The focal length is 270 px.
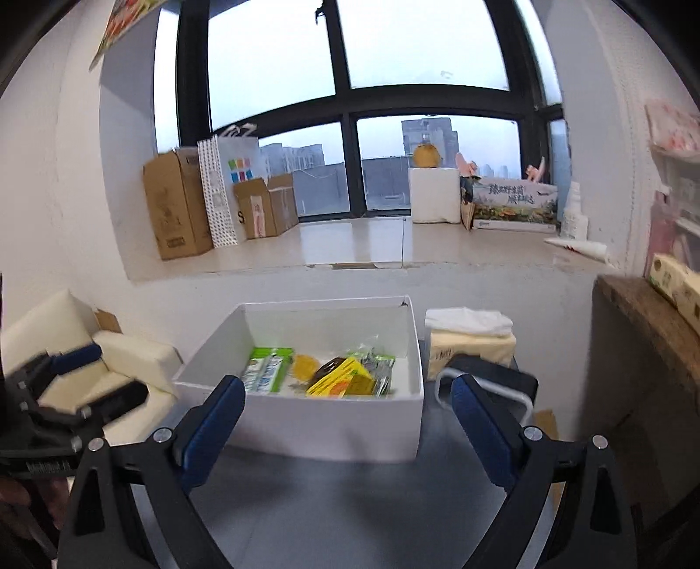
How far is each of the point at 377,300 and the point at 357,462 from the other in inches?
9.10

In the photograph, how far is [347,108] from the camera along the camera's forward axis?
32.13 inches

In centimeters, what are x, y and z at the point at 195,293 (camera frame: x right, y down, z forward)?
(-41.0, -2.4, 65.7)

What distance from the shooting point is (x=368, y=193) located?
1.004 metres

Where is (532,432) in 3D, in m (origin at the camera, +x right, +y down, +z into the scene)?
(0.061, 0.042, 0.064)

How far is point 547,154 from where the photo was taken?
66.2 cm

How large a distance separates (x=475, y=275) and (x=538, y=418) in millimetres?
512

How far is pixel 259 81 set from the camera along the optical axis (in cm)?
83.1

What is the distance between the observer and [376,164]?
37.10 inches

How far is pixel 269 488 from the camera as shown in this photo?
0.254 meters

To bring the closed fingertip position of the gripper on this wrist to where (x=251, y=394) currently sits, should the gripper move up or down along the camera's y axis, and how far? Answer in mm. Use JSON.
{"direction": "down", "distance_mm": 54}

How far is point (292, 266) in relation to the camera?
561 mm

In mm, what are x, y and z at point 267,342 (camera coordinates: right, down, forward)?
(-140, 73, 470)

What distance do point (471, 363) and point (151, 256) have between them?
106.9 centimetres

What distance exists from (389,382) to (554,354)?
463 millimetres

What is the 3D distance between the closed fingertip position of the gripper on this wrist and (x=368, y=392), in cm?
22.3

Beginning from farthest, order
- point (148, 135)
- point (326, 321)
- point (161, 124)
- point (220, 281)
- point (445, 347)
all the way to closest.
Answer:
point (161, 124) → point (148, 135) → point (220, 281) → point (326, 321) → point (445, 347)

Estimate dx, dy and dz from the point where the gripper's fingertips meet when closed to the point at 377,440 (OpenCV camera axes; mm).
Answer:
(33, 107, 125)

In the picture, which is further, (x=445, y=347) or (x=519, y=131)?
(x=519, y=131)

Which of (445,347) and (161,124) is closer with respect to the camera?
(445,347)

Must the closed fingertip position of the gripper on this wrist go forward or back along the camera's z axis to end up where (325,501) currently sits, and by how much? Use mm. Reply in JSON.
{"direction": "forward", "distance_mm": 108}

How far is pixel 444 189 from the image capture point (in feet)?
2.415

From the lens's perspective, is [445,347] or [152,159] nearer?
[445,347]

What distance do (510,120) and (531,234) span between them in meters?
0.511

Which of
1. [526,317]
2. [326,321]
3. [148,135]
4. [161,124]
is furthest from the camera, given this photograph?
[161,124]

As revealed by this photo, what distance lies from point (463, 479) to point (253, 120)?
1303 millimetres

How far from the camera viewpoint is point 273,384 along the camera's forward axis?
15.61 inches
